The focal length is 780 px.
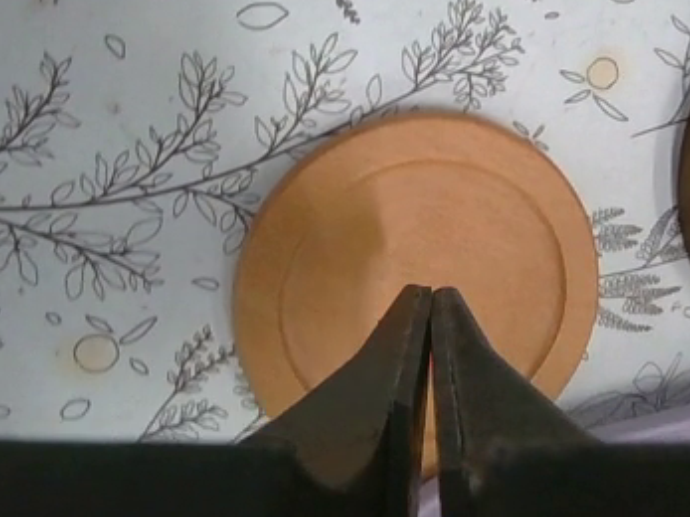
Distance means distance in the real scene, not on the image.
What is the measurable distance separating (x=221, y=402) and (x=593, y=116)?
113mm

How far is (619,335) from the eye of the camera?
0.203 meters

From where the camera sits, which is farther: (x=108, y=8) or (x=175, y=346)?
(x=175, y=346)

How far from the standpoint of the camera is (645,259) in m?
0.199

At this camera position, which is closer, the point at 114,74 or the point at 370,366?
the point at 370,366

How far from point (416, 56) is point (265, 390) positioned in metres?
0.084

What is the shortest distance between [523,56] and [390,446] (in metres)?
0.126

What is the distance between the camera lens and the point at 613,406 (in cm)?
20.9

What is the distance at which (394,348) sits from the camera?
0.357 ft

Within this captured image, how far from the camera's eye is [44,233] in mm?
170

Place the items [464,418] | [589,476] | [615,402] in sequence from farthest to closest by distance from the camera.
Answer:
[615,402]
[464,418]
[589,476]

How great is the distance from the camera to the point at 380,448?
75 mm

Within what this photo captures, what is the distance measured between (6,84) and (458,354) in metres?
0.110

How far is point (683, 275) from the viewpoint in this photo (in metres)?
0.202

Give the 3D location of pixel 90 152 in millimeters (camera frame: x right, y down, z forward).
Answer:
(-52, -22, 167)

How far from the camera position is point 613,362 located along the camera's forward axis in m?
0.205

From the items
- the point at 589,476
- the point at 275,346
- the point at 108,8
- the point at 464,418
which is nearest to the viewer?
the point at 589,476

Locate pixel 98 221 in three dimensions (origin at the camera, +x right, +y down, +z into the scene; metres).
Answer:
(-0.051, -0.008, 0.171)

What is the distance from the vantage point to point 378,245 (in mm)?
177

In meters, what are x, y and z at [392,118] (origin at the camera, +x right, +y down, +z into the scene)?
(0.011, -0.031, 0.171)

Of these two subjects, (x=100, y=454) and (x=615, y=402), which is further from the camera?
(x=615, y=402)

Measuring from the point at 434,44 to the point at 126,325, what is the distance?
0.093m

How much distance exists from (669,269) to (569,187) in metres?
0.044
